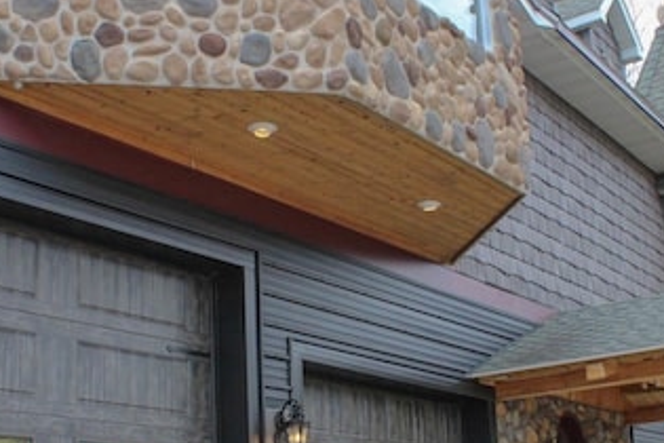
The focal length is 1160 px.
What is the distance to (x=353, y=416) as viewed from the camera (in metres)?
9.16

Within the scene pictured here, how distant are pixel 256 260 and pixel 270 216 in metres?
0.38

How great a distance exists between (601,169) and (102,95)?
29.3 ft

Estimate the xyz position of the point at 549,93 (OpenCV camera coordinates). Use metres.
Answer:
(2.41, -1.41, 12.98)

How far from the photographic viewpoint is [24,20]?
20.8ft

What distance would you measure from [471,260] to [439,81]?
142 inches

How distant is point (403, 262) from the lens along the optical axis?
973 cm

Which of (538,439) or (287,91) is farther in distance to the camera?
(538,439)

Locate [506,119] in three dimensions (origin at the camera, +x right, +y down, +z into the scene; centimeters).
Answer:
(128, -74, 851)

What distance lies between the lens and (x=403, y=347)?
31.1 ft

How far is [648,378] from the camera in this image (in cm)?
988

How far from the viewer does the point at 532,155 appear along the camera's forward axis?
12.3 metres

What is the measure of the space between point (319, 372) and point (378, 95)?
274 centimetres

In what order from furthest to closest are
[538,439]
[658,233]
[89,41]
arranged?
[658,233], [538,439], [89,41]

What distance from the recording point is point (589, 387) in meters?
10.2

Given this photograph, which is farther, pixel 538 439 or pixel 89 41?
pixel 538 439

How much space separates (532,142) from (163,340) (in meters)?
6.07

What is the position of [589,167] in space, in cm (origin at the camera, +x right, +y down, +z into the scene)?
(304, -63, 1375)

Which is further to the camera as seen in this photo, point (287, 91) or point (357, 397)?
point (357, 397)

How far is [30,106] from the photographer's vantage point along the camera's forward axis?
21.3 ft

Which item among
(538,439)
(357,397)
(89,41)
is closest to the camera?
(89,41)

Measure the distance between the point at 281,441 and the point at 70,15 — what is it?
3077mm

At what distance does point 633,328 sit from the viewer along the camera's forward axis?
34.3ft
